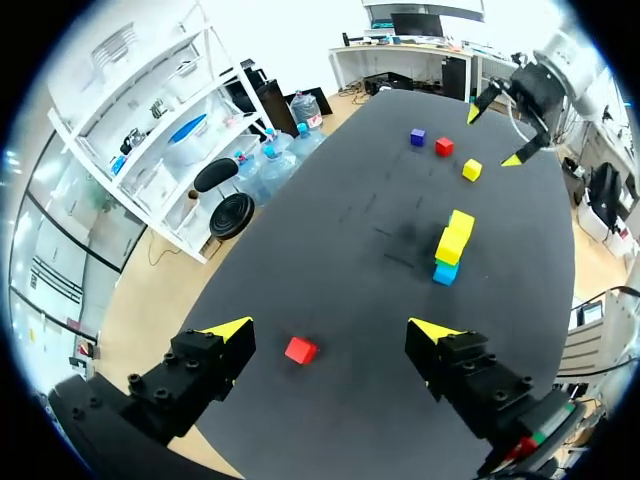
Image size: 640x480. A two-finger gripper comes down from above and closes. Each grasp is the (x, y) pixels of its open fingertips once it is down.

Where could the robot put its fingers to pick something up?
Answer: [[408, 138], [428, 142]]

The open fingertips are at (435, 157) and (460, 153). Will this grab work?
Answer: No

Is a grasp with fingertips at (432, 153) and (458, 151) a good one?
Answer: Yes

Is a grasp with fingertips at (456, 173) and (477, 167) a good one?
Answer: Yes

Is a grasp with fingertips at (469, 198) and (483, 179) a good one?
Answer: No

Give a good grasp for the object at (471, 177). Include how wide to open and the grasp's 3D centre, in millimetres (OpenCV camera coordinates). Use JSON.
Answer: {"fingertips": [[456, 167], [481, 185]], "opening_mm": 68, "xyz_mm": [286, -140, 347]}

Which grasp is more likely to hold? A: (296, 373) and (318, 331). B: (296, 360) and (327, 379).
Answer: A

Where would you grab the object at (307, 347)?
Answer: [[298, 367], [309, 333]]

